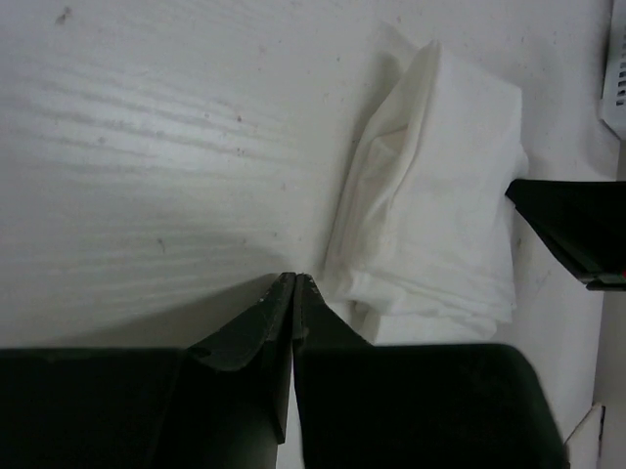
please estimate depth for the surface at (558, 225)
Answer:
25.5 centimeters, roughly.
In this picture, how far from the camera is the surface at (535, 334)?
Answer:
Roughly 37.3 centimeters.
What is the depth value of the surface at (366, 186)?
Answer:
Estimated at 16.3 centimeters.
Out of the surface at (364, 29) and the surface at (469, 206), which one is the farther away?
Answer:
The surface at (469, 206).
